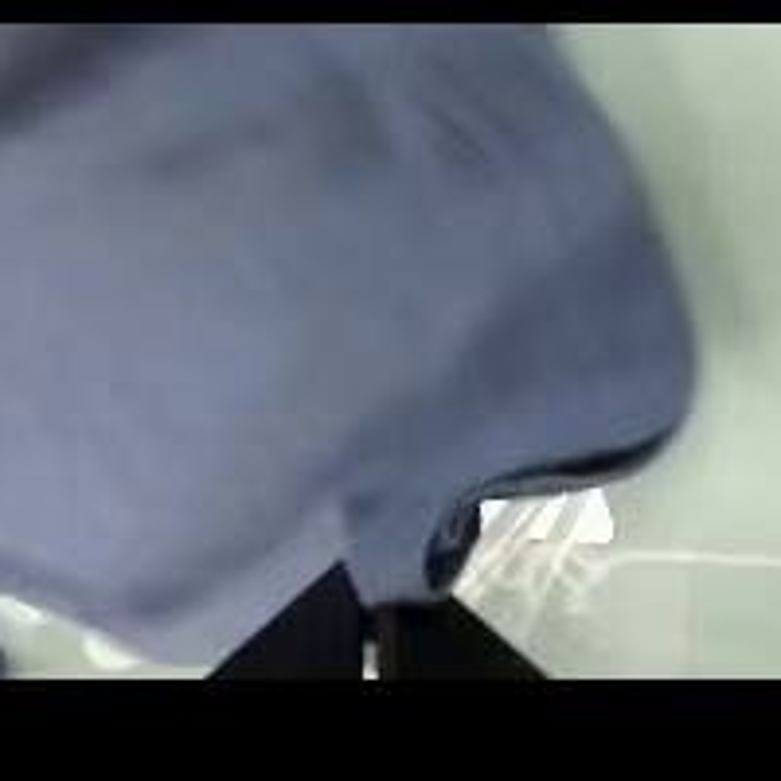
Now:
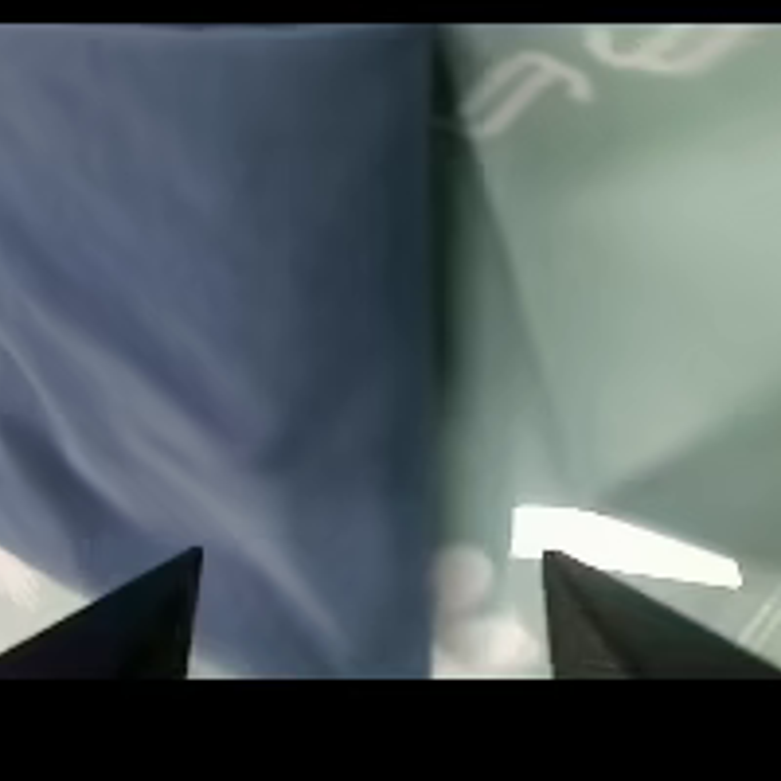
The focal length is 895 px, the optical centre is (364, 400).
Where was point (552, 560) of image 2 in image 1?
moved
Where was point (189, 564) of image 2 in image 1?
on the gripper
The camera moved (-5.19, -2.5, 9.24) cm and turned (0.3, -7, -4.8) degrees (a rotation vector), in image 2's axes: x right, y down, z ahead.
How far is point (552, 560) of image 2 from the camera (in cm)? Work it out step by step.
In image 1: it moved, so can't triangulate
Depth by eye ~ 18.8 cm
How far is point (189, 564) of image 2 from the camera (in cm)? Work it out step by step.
In image 1: it moves with the camera, so can't triangulate
Depth by eye ~ 18.5 cm
